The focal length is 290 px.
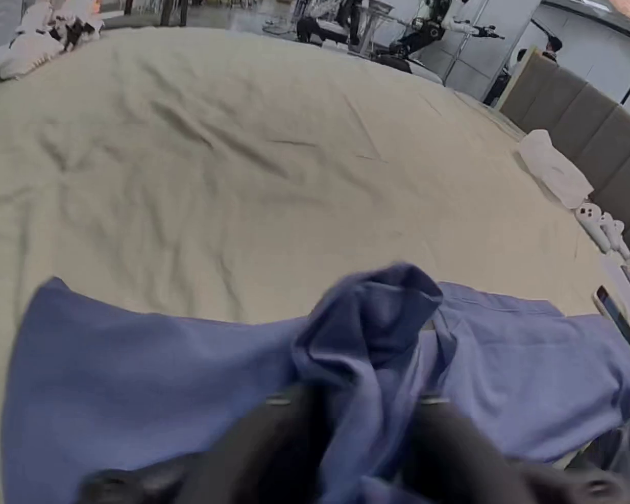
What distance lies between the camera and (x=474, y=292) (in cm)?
22.1

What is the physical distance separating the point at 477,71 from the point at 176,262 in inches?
134.93

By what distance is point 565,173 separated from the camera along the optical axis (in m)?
0.504

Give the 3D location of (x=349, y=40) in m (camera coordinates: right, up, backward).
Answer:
(0.372, 2.855, -3.218)

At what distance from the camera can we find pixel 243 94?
37.5 centimetres

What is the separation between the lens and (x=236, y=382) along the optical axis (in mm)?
123

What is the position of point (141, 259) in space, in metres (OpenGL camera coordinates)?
(-0.115, -0.004, -0.171)

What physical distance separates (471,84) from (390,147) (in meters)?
3.080

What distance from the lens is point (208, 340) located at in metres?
0.140

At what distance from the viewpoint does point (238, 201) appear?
229 millimetres

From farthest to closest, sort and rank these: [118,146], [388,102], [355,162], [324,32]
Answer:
[324,32] > [388,102] > [355,162] > [118,146]

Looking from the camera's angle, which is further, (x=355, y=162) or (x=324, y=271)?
(x=355, y=162)

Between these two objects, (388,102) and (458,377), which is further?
(388,102)

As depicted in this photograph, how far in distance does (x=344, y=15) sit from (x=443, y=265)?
4.307 m

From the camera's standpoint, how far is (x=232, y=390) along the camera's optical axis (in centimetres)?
12.0

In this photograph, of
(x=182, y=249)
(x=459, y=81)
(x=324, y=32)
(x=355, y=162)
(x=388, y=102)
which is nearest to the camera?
(x=182, y=249)

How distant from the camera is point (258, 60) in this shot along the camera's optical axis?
52.4cm

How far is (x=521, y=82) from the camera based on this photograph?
2.944 feet

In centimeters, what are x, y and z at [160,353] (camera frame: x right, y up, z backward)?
(-7.8, -4.9, -12.7)

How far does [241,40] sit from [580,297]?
0.955m

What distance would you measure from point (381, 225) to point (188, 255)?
16.3 centimetres

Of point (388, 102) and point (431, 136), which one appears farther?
point (388, 102)

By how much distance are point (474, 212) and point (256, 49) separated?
0.641 m
